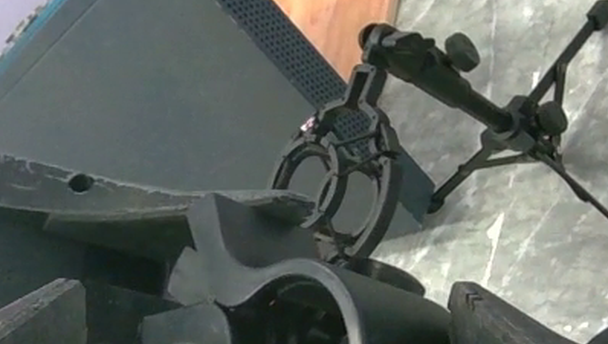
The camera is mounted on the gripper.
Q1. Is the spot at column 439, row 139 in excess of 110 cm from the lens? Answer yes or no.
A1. no

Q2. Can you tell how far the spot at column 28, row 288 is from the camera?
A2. ~22.7 cm

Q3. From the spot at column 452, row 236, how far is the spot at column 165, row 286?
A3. ~30.4 cm

